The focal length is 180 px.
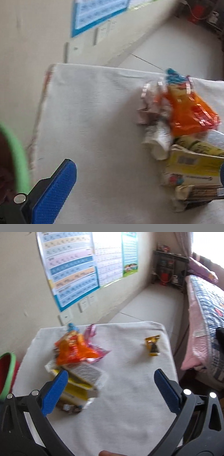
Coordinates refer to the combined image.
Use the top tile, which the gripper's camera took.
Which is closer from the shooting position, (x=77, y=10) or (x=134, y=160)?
(x=134, y=160)

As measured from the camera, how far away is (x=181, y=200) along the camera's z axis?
0.745 ft

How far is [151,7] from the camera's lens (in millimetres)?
1059

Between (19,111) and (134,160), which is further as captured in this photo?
(19,111)

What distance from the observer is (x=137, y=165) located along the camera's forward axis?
0.277 m

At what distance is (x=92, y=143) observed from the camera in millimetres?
288

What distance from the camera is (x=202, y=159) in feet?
0.795

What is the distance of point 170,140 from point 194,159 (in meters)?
0.048

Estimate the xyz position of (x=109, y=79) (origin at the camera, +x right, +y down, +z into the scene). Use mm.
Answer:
(-7, -68, 381)

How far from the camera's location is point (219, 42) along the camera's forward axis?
1765 millimetres

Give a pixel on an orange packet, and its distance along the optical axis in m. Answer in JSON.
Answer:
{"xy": [189, 114], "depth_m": 0.272}

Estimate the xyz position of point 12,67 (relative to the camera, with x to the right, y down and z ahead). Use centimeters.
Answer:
(-25.6, -10.8, 39.0)

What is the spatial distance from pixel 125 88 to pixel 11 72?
0.965 ft

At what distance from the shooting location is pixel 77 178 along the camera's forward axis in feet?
0.814

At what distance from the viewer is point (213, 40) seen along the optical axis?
5.800 feet

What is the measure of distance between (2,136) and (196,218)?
32.7cm

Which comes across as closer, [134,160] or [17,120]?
[134,160]

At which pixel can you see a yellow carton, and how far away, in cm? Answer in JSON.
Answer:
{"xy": [192, 163], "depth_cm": 24.6}

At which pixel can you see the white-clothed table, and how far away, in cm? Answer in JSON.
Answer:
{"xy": [102, 137], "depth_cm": 29.7}

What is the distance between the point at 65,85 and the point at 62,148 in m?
0.133
